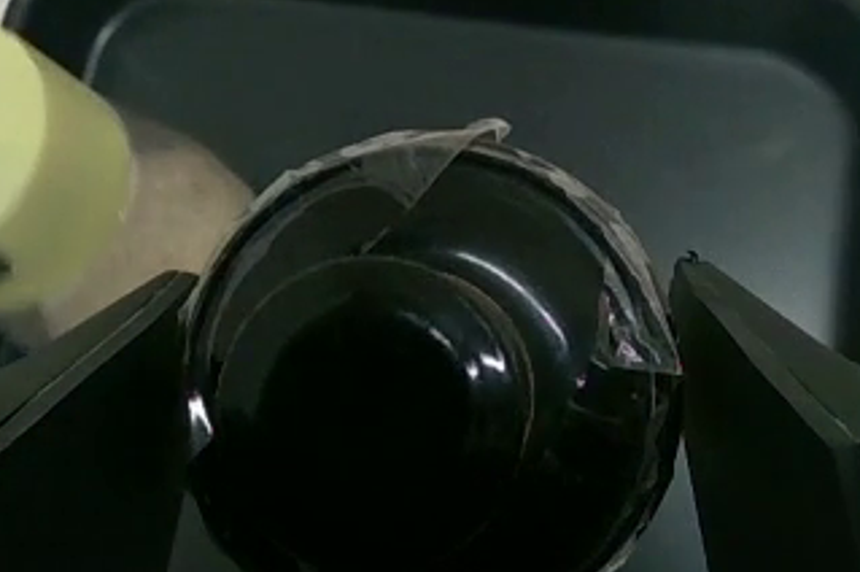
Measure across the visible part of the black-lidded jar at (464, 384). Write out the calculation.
Real size ≈ 5.7 cm
Edges: (193, 391), (681, 379)
Size in pixels = sqrt((681 - 193)^2 + (391 - 379)^2) = 488 px
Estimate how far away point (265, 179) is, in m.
0.29
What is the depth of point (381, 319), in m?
0.11
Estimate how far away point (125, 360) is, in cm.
11.2
